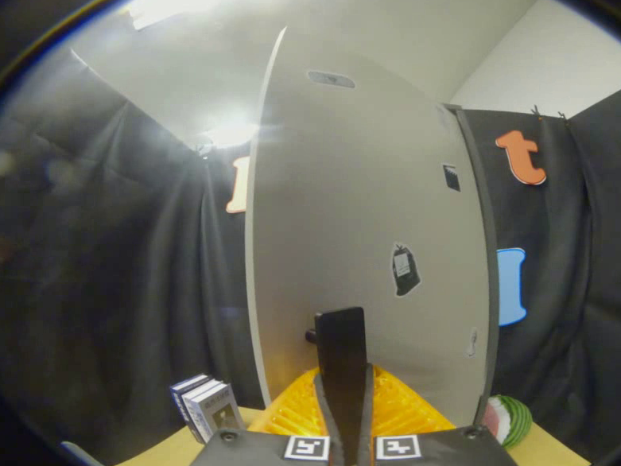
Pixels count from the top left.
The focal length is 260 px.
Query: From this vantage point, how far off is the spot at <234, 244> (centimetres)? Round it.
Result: The camera is 100 centimetres from the spot at <234, 244>.
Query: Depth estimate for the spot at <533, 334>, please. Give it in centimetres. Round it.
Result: Close to 59 centimetres.
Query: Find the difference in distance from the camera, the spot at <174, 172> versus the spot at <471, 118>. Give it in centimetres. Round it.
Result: by 17 centimetres
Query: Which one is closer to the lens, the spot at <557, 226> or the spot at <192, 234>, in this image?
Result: The spot at <557, 226> is in front.
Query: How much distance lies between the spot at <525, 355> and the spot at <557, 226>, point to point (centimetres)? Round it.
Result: Somewhere around 55 centimetres.
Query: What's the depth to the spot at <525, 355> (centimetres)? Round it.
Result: Maybe 59 centimetres.
